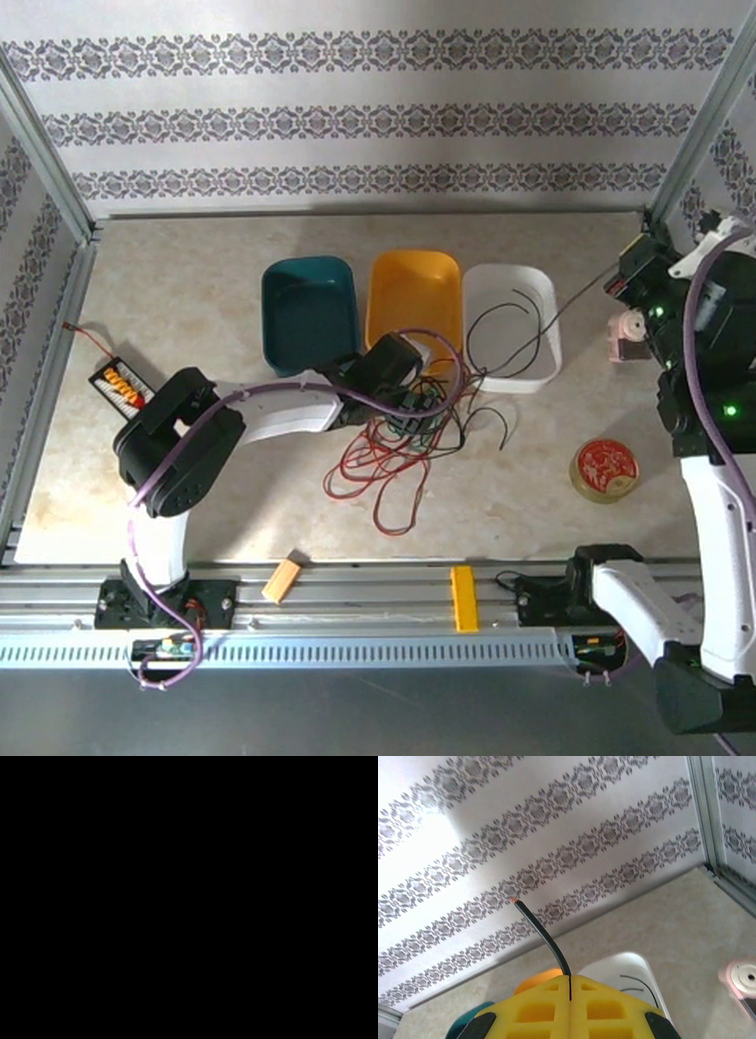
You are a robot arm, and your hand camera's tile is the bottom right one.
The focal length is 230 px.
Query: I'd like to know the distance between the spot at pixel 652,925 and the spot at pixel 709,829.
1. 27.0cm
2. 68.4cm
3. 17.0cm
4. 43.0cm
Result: 1
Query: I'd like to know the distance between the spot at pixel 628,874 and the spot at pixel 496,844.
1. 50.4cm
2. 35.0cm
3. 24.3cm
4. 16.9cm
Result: 2
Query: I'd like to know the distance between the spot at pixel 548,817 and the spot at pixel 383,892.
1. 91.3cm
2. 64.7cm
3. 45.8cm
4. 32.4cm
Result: 3
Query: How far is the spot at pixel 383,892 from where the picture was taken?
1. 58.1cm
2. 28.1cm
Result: 1
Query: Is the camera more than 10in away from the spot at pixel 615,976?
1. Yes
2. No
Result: 1
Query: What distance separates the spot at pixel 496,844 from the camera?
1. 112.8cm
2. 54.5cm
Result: 2
